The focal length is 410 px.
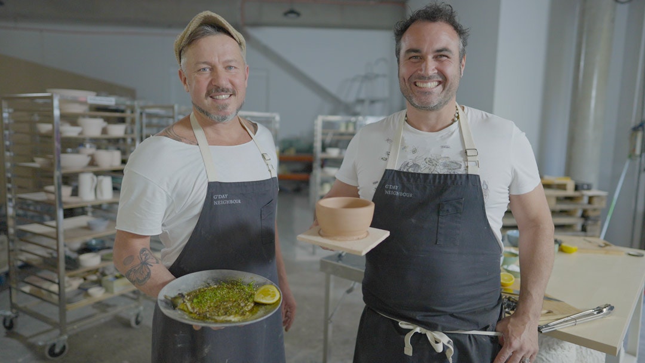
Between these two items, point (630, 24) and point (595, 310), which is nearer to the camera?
point (595, 310)

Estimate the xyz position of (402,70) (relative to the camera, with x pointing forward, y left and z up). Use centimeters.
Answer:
(145, -28, 39)

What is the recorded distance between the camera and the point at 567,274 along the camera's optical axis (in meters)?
2.08

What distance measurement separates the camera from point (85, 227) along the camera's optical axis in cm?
344

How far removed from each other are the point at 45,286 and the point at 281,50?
6.48 m

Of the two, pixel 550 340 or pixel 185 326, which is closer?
pixel 185 326

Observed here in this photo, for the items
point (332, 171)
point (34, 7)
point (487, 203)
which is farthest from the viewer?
point (34, 7)

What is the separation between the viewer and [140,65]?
865 cm

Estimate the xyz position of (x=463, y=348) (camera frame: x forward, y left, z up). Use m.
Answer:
(1.38, -0.47, -0.56)

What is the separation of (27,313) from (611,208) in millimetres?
5165

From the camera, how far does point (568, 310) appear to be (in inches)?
64.9

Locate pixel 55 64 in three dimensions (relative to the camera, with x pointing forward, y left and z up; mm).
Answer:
(8242, 5324, 2326)

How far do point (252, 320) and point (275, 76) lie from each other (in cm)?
858

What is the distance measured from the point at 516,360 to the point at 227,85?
1.35 metres

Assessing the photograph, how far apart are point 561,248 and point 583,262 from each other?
20 cm

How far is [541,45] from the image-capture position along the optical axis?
4.37 meters

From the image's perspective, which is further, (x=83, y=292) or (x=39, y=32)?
(x=39, y=32)

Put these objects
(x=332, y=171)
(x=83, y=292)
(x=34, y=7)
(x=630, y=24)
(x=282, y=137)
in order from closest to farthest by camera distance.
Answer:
(x=83, y=292), (x=630, y=24), (x=332, y=171), (x=34, y=7), (x=282, y=137)

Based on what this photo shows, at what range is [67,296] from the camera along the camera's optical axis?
3.38 meters

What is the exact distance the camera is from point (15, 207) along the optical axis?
3.18 meters

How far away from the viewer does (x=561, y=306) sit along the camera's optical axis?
168cm

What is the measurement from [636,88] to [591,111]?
2.02 ft

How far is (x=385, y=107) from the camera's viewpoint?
8625 millimetres
